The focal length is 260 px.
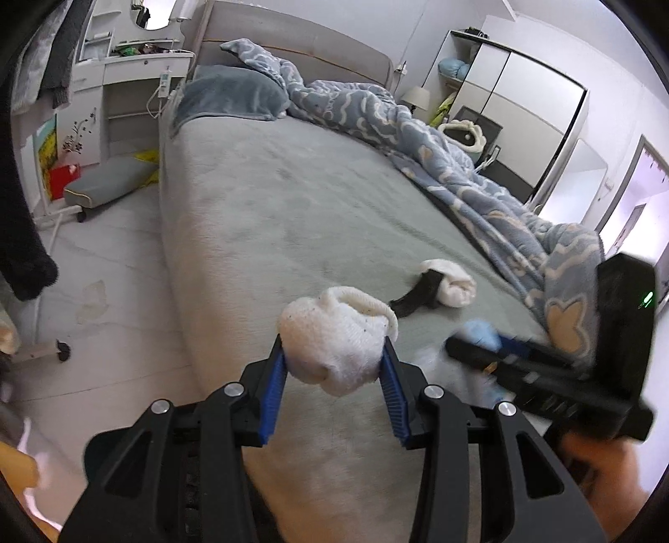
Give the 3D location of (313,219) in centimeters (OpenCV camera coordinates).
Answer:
(-2.6, -7.7, 34.1)

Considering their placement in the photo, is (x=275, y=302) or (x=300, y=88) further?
(x=300, y=88)

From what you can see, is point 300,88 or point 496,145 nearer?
point 300,88

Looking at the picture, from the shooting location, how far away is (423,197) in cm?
60.2

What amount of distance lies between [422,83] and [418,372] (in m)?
2.855

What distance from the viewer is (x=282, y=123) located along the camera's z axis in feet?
2.468

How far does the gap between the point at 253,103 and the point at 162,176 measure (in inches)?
16.19

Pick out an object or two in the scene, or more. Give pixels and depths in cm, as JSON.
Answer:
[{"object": "grey bed", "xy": [268, 217], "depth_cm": 31.5}, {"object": "balled sock", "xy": [337, 345], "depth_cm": 9.2}]

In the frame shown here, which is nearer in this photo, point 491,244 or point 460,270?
point 460,270

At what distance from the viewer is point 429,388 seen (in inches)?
2.95

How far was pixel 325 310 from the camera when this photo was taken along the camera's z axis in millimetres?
103

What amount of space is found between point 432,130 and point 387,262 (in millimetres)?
838

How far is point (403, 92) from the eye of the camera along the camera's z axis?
1905 millimetres

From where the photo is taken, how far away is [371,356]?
0.098 meters

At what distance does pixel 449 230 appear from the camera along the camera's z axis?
502 mm

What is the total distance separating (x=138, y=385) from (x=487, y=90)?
2.905 m

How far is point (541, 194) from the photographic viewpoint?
1542 millimetres

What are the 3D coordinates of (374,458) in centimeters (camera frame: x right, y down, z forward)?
(3.0, 13.1, 15.0)
